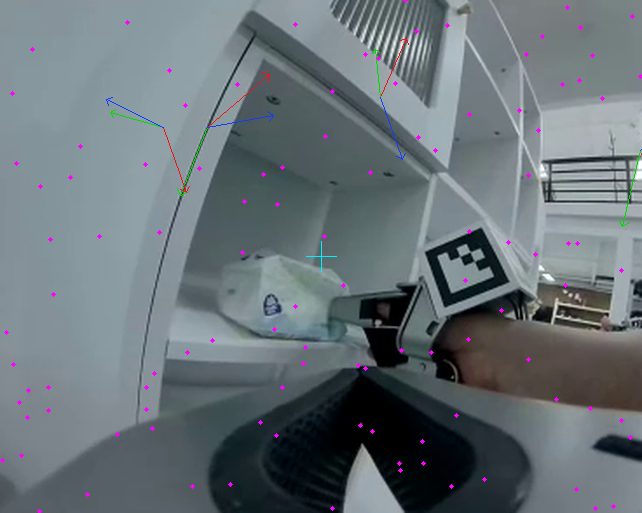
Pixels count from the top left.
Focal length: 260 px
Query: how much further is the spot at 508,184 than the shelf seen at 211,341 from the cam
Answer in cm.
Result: ~37.8 centimeters
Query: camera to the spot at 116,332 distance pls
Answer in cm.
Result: ~15.4 centimeters
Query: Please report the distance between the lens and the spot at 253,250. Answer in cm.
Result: ~44.4 centimeters
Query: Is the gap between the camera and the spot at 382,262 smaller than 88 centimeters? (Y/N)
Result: Y
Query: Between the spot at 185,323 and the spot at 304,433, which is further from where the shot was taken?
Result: the spot at 185,323
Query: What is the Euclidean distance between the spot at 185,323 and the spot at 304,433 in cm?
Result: ~18.8 centimeters
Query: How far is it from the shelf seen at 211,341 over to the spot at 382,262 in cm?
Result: ~24.6 centimeters
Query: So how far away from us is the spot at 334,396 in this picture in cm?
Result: ~8.9 centimeters
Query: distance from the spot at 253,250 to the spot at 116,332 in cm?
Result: ~29.7 centimeters
